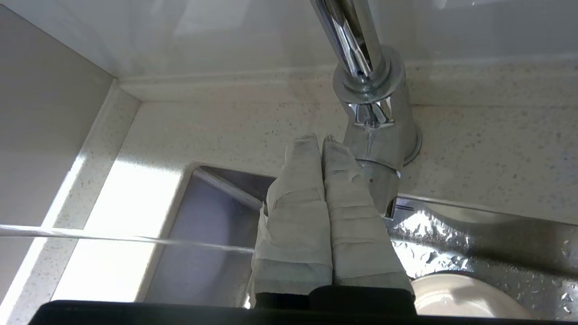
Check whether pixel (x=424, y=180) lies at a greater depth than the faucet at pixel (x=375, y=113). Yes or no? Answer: yes
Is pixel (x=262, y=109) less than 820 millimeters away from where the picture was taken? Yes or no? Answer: yes
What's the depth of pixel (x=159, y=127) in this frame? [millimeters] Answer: 445 millimeters
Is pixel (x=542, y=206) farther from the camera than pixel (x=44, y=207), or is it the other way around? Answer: pixel (x=44, y=207)
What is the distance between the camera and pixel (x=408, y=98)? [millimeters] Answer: 208 millimeters
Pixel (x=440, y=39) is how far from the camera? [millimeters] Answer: 215 millimeters
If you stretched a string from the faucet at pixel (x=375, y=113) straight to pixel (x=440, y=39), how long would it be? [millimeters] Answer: 82 millimeters
